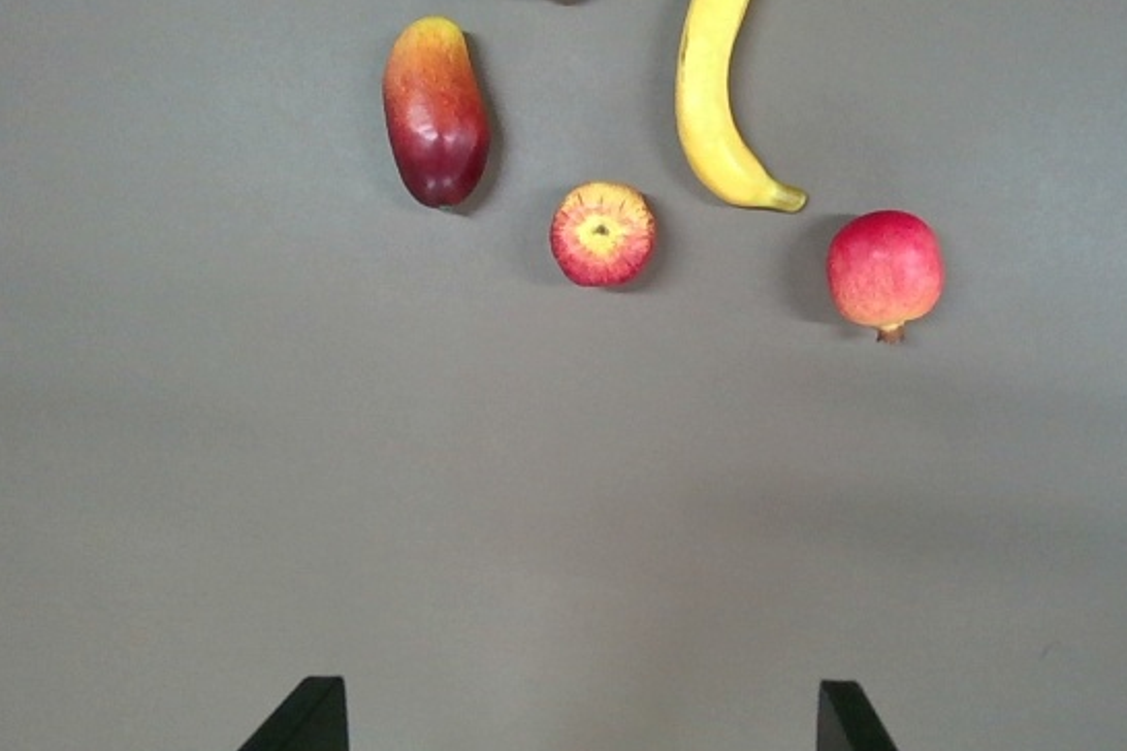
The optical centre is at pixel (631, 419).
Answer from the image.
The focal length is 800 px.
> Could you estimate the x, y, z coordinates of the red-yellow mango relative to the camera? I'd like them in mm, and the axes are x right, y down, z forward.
(-129, -203, 519)
